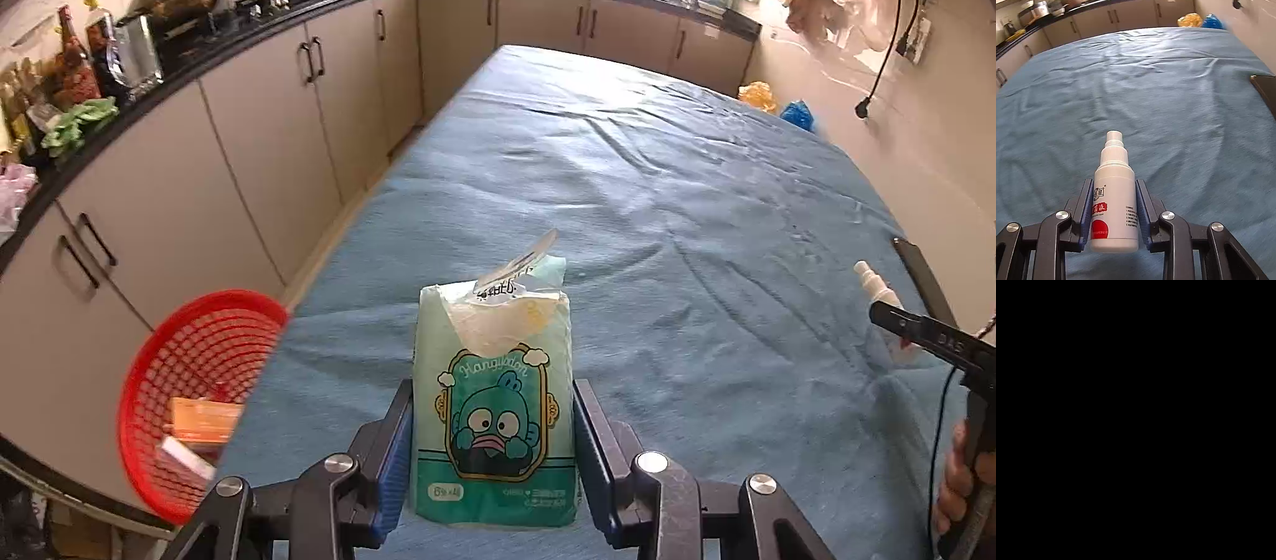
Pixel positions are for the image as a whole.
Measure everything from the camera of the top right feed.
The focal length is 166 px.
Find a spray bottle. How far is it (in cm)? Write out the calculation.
Location: (1114, 197)
Edges: (1093, 191), (1136, 191)
Size in the image = 1136 − 1093 = 43 px
Real size ≈ 2.7 cm
Distance from the camera = focal length × real size ÷ size in the image = 166 × 2.7 ÷ 43 = 10.4 cm
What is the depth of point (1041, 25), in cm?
122.6
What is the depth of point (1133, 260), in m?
0.103
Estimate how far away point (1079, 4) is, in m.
1.317
